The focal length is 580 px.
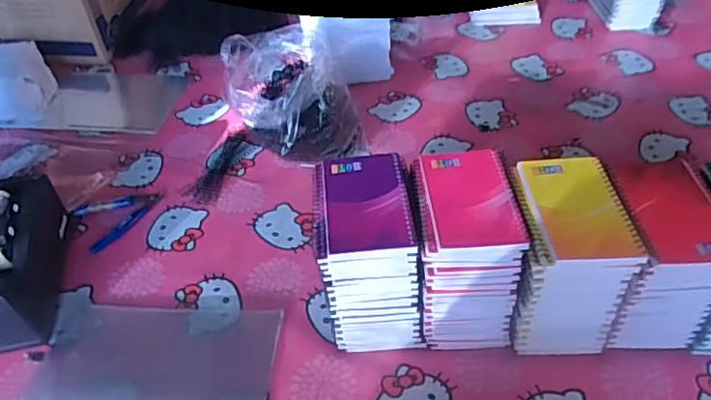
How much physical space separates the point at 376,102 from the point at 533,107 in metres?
0.26

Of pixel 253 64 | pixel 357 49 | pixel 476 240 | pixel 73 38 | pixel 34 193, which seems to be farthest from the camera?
pixel 73 38

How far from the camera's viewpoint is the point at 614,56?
1072 mm

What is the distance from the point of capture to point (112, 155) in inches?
37.32

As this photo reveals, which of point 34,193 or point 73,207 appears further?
point 73,207

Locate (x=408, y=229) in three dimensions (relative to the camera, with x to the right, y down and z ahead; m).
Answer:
(0.048, 0.027, 0.536)

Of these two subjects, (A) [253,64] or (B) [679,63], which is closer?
(A) [253,64]

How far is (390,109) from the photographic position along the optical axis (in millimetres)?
970

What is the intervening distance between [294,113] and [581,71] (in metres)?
0.57

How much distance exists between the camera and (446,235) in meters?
0.53

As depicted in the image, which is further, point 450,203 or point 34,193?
point 34,193

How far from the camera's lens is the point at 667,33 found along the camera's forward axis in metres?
1.11

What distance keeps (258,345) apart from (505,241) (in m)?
0.30

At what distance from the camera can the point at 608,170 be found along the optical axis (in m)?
0.59

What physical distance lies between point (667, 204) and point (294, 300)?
0.41 metres

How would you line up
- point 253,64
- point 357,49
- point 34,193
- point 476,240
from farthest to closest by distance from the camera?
point 357,49
point 253,64
point 34,193
point 476,240

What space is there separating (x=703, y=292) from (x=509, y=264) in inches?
7.55

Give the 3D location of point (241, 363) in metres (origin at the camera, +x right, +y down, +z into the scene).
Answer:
(-0.124, 0.178, 0.635)

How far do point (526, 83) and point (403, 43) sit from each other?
10.27 inches

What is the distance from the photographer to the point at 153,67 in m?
1.11

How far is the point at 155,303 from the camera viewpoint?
701 millimetres

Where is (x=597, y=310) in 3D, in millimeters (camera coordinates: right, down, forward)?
(234, 107, 565)

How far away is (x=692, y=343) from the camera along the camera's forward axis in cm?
60.9
